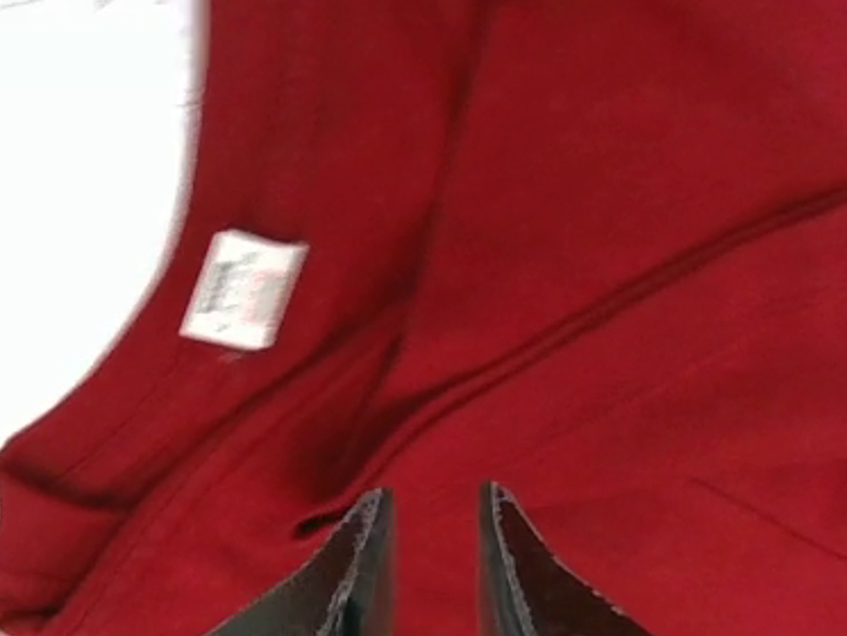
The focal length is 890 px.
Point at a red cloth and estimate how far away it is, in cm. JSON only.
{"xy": [680, 191], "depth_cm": 21.2}
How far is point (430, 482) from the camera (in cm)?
22.5
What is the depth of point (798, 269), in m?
0.221
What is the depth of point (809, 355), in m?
0.230
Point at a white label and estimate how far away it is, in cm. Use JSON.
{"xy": [244, 289], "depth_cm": 19.7}
